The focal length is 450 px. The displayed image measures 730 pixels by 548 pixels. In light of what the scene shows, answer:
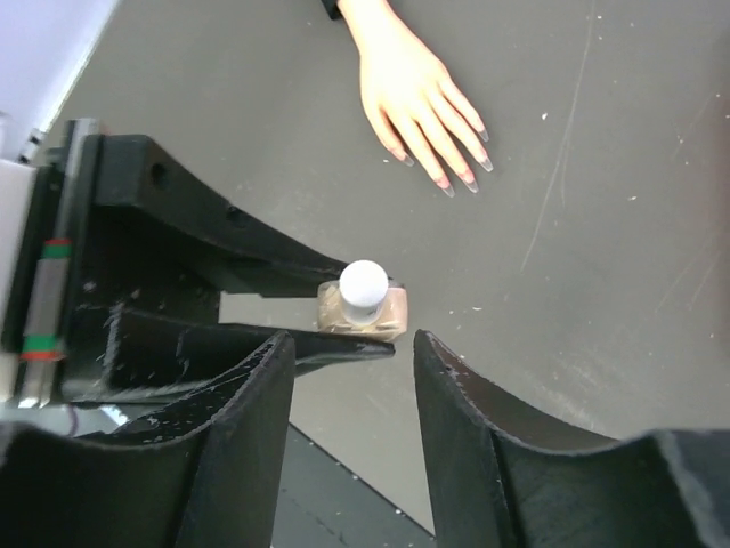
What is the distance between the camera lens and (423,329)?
1.470 ft

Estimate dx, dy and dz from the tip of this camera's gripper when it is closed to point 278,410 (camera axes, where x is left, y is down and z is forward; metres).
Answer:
(0.020, 0.016, -0.026)

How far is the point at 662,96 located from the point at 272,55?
15.75 inches

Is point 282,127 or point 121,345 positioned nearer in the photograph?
point 121,345

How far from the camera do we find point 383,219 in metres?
0.463

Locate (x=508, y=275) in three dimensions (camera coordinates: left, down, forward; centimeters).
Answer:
(-13.9, -0.2, 43.3)

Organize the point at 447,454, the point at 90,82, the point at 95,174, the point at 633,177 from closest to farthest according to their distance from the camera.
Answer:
the point at 447,454
the point at 95,174
the point at 633,177
the point at 90,82

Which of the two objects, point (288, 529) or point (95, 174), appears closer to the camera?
point (95, 174)

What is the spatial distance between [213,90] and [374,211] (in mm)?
242

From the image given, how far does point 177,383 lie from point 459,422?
0.079m

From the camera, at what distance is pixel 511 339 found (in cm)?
42.9

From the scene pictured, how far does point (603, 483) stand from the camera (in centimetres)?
4.1

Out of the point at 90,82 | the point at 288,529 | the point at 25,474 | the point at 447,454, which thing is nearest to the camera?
the point at 25,474

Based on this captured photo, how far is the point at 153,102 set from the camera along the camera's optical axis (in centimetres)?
53.1

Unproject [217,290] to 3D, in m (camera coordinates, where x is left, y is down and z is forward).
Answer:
(0.063, 0.005, 0.189)

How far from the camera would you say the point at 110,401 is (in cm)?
11.1

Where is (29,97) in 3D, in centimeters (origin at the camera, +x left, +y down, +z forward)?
(46.0, -24.7, 60.5)

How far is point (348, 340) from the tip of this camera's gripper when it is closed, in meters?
0.023

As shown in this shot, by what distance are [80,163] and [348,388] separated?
0.379m

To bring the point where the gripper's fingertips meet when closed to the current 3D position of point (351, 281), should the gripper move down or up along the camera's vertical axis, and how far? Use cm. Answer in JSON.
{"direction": "up", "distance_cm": 1.9}

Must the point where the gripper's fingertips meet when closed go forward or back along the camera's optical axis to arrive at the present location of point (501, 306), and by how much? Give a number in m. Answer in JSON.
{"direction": "forward", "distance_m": 0.284}

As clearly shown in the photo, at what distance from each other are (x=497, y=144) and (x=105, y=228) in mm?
399

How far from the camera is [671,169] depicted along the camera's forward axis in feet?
1.334

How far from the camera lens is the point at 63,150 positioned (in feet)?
0.405

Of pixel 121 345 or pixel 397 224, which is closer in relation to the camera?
pixel 121 345

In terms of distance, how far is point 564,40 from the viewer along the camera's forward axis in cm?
43.4
